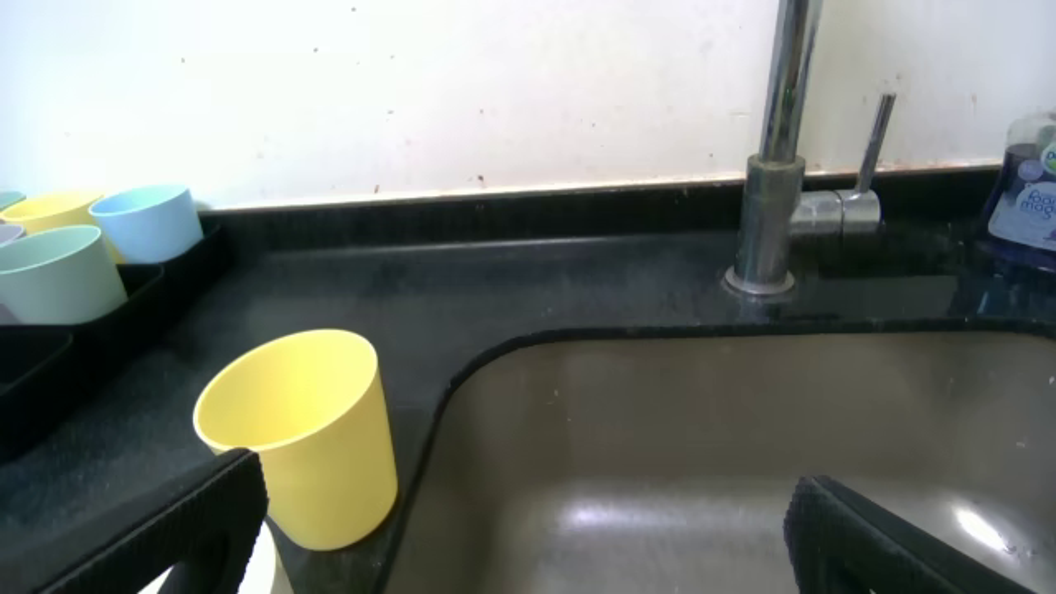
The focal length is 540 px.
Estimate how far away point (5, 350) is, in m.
0.36
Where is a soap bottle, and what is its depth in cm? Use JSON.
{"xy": [1017, 223], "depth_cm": 37.3}
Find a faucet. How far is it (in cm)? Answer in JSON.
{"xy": [782, 215], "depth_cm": 35.7}
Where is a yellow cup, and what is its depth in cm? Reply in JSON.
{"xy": [291, 405], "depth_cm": 26.1}
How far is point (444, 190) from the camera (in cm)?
49.4
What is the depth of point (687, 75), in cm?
42.9
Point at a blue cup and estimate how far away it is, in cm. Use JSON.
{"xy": [144, 216], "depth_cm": 42.7}
